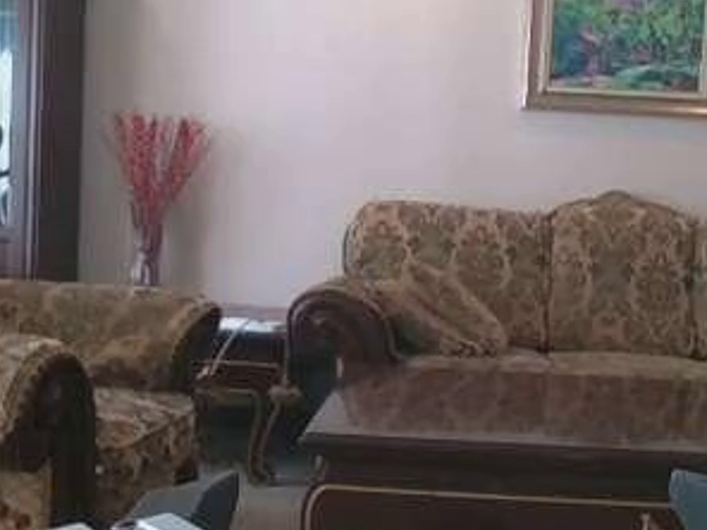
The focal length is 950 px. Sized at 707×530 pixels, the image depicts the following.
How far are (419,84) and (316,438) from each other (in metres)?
2.32

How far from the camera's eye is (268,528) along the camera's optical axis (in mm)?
2631

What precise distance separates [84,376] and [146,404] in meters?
0.47

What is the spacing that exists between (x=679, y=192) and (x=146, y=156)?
6.782ft

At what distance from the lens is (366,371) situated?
2.36 metres

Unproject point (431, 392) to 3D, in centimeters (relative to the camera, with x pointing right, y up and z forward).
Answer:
(17.5, -28.8, 210.5)

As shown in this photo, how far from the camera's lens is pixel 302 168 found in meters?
3.78

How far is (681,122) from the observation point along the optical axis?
3626 millimetres

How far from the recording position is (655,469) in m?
1.61

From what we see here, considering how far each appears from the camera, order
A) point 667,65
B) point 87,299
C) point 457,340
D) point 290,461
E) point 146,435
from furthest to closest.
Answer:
1. point 667,65
2. point 290,461
3. point 457,340
4. point 87,299
5. point 146,435

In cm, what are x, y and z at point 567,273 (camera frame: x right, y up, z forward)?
(78.2, -3.2, 340.4)

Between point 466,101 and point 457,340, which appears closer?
point 457,340

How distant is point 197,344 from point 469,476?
98.9cm

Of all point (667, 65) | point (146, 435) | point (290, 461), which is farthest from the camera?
point (667, 65)

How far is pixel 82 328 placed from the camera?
2366 millimetres

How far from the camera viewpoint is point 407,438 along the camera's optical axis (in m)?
1.65

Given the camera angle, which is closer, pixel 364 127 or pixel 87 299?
pixel 87 299

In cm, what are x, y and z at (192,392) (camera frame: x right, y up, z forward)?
(-41.5, -33.3, 246.2)

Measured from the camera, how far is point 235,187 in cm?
380.5

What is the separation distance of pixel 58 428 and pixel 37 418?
0.299ft

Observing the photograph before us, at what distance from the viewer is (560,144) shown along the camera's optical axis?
3.68 metres

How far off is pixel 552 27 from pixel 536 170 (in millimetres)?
562
